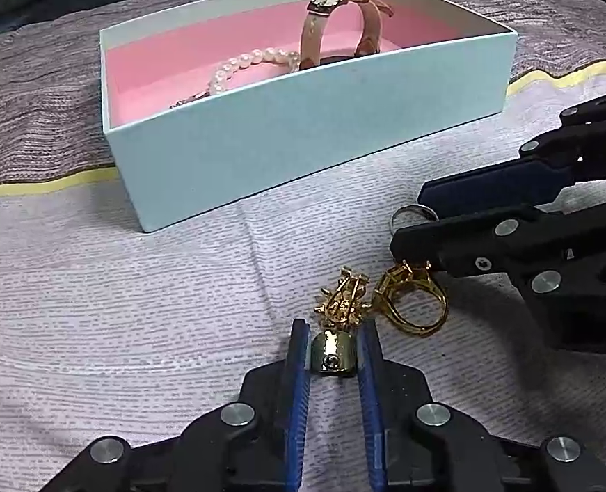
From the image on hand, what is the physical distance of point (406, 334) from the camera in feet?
0.412

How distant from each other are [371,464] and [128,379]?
0.076 m

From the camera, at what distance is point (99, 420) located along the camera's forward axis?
4.06 inches

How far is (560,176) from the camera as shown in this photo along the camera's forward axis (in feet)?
0.407

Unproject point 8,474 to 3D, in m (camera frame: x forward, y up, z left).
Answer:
(0.086, -0.065, 0.084)

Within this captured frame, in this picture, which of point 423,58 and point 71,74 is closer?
point 423,58

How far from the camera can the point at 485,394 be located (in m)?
0.110

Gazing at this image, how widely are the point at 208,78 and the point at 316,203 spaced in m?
0.147

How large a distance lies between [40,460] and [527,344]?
0.486 ft

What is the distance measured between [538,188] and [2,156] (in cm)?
27.8

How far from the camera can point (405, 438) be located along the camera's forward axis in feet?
0.251

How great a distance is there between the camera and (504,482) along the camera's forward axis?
0.064 m

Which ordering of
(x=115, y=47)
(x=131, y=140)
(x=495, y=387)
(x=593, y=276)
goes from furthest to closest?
(x=115, y=47)
(x=131, y=140)
(x=495, y=387)
(x=593, y=276)

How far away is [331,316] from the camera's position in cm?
12.7

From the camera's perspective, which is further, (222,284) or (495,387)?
(222,284)

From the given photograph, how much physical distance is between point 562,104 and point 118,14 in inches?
17.76

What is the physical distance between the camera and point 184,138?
145 millimetres

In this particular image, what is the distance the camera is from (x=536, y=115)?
0.670 ft

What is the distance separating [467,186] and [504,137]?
0.070 m

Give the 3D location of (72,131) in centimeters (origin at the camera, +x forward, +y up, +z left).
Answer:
(23.2, 6.9, 14.4)

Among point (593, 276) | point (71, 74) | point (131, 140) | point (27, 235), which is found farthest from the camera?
point (71, 74)

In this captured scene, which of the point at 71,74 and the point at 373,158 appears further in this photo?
the point at 71,74

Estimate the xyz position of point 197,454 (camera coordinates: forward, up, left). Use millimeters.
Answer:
(71, -38, 20)
